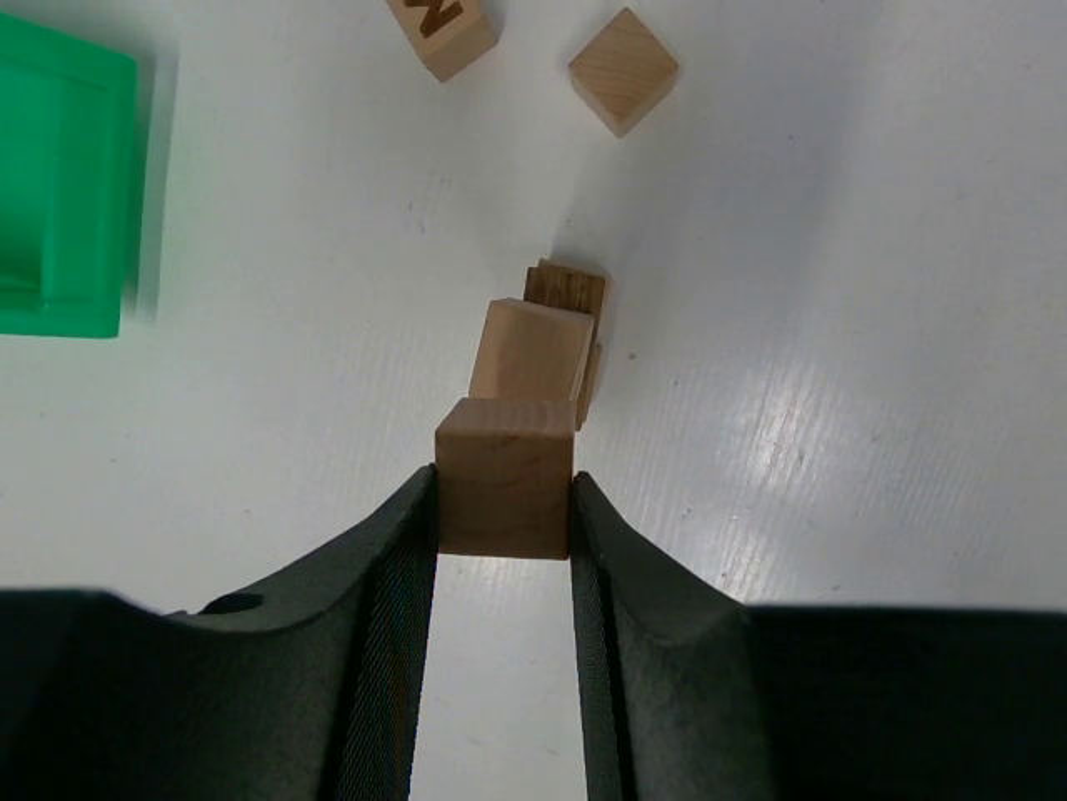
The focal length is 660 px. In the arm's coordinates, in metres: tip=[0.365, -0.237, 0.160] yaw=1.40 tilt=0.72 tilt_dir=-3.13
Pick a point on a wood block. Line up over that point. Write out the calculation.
Wood block: pixel (505, 451)
Where the gripper would land: (505, 482)
Error right in the image: about 0.001 m
Error up in the image: about 0.009 m
Image right, in the arm's axes = (cos(yaw), sin(yaw)) = (cos(1.40), sin(1.40)) = (0.170, 0.985)
Image up, in the arm's axes = (-sin(yaw), cos(yaw)) = (-0.985, 0.170)
Move = error right * image right + error up * image up = 0.001 * (0.170, 0.985) + 0.009 * (-0.985, 0.170) = (-0.009, 0.003) m
New position = tip + move = (0.365, -0.237) + (-0.009, 0.003) = (0.356, -0.234) m
Length of the move = sqrt((-0.009)^2 + 0.003^2) = 0.009 m
Lined up already (within 0.02 m)? 0.009 < 0.02, so yes
